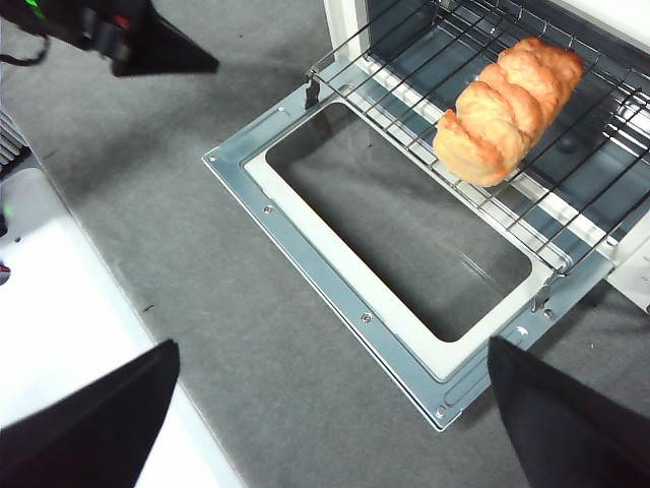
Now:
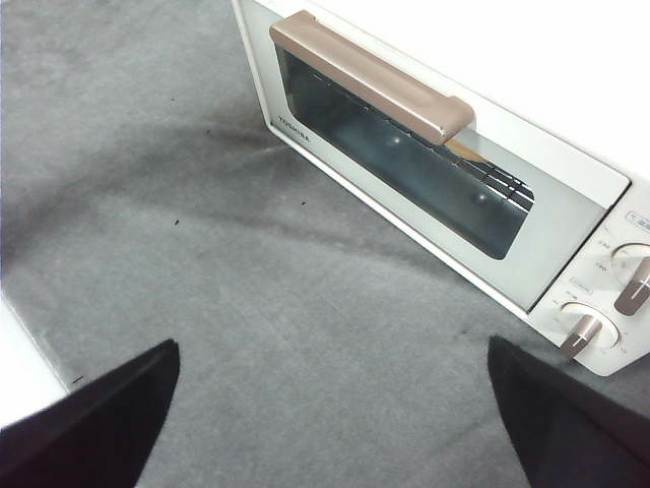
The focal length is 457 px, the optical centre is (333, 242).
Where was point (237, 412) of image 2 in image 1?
[297, 349]
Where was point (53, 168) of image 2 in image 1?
[125, 104]
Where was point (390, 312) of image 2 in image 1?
[457, 262]
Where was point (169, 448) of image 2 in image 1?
[232, 377]
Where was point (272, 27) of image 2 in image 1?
out of view
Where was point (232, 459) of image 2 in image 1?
[291, 392]
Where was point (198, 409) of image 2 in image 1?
[260, 343]
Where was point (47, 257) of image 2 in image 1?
[120, 191]
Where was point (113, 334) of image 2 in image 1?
[181, 267]
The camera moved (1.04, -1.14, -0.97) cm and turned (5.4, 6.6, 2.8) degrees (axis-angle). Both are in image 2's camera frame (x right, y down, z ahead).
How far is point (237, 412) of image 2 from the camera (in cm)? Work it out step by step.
In image 1: (297, 349)
Lens distortion: small
Without the rotation = (297, 349) rotated by (-5.4, -6.6, -2.8) degrees = (248, 401)
Disparity in x = 248 - 237 = 11 px
Pixels from centre = 248 - 333 = -85 px
Depth = (focal length * move right - pixels from centre * move ahead) / disparity = (457 * 1.04 - (-85) * (-0.97)) / 11 = (475.28 - 82.45) / 11 = 392.83 / 11 = 35.7 cm
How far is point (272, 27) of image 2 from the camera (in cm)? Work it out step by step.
In image 1: out of view, so can't triangulate
Depth ≈ 30.0 cm
